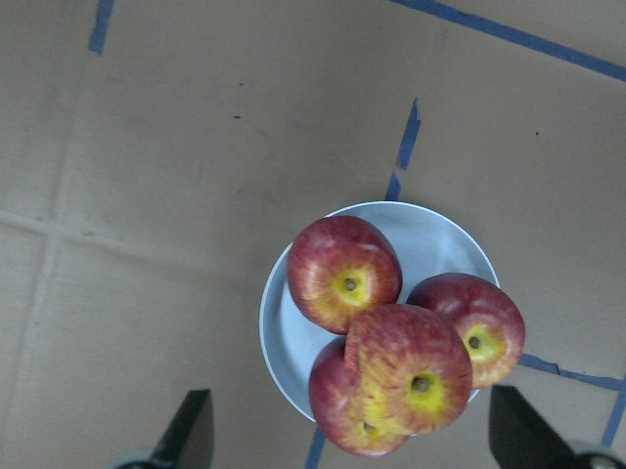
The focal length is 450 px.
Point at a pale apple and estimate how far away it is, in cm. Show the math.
Location: (407, 359)
Opposite edges: (408, 305), (408, 434)
Apparent size = 434 - 305 = 129 px
Actual size ≈ 6.5 cm
Distance from the camera = focal length × actual size / apparent size = 450 × 6.5 / 129 = 22.7 cm
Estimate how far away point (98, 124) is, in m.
0.33
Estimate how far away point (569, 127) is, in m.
0.35
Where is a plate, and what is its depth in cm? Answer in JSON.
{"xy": [431, 244], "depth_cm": 34.4}
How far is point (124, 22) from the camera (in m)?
0.32
